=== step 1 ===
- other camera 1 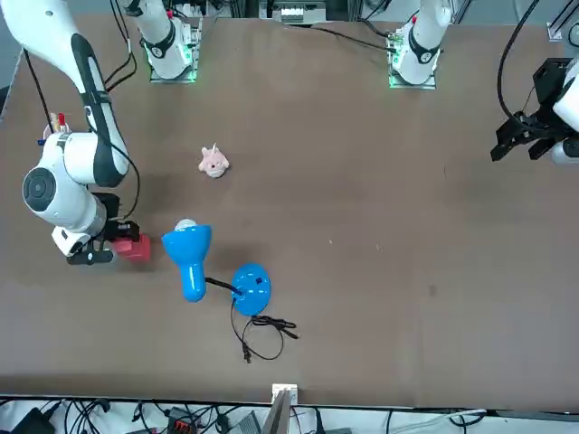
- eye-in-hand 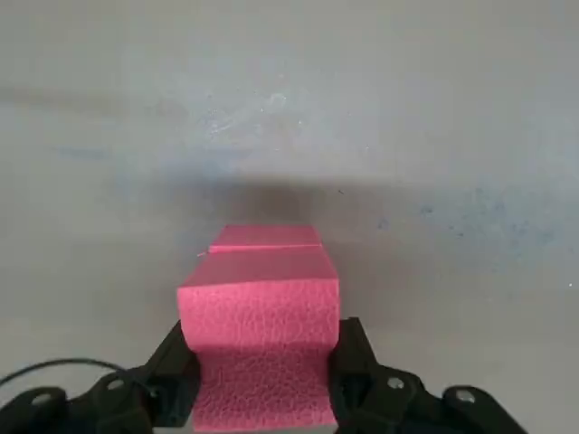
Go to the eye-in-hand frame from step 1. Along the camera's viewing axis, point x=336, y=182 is 0.24 m out.
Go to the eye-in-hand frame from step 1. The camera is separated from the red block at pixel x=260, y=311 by 0.11 m.
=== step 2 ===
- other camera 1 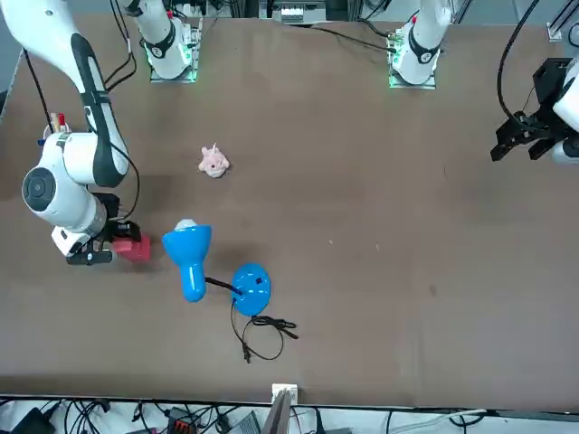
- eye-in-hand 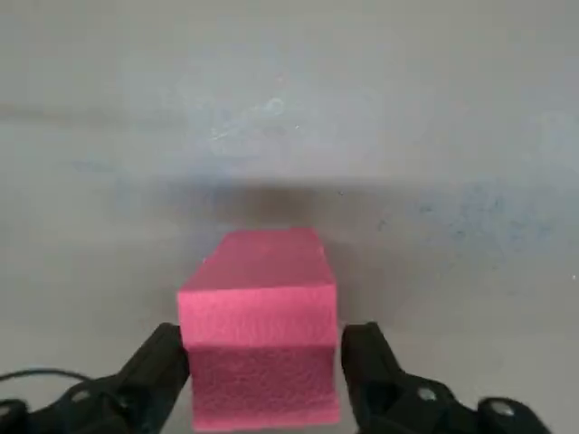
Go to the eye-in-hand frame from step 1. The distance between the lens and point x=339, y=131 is 0.24 m.
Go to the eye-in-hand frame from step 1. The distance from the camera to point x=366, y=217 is 0.25 m.
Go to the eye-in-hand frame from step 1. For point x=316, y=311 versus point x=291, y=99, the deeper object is point x=291, y=99.
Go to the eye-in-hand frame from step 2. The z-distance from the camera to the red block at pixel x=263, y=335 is 0.12 m.
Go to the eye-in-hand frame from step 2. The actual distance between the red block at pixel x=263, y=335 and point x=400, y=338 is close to 0.18 m.
